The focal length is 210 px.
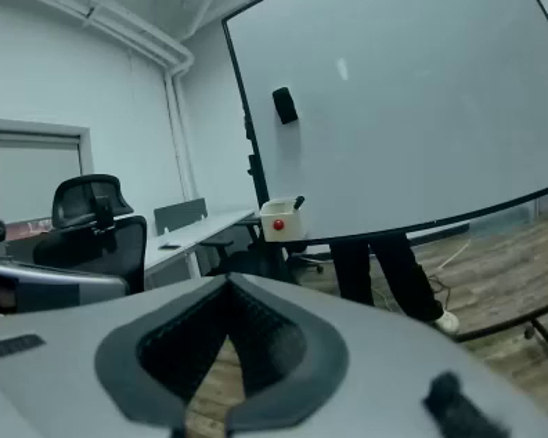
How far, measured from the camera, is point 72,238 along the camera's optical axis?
0.54 metres

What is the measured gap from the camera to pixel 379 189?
0.58 metres

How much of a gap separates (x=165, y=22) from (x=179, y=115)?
1.38 m

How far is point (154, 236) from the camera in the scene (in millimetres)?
1806

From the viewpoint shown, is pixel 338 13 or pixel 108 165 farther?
pixel 108 165

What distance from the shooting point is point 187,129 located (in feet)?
7.66

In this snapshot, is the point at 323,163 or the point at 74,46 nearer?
the point at 323,163

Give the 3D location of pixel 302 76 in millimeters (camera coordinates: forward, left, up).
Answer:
(555, -105, 428)

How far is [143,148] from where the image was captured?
1749 millimetres

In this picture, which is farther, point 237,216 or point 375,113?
point 237,216

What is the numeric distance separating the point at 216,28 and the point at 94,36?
1547mm

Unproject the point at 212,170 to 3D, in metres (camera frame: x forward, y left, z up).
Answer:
(2.440, 0.751, 0.587)

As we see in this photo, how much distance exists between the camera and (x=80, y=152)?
123.2cm

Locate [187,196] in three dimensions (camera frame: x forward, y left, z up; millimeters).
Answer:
(2350, 1029, 244)

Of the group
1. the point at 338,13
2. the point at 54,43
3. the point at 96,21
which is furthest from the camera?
the point at 96,21

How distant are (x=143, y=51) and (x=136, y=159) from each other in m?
1.35

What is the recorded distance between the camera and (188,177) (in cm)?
235.6

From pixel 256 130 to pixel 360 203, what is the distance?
39.4cm

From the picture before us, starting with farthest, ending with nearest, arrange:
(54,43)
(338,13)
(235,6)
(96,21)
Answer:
(235,6), (96,21), (54,43), (338,13)

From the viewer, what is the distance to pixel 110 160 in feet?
4.54

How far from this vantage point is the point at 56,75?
818mm

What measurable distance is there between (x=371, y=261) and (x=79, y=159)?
119.11 inches

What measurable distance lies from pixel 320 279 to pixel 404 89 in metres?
1.91
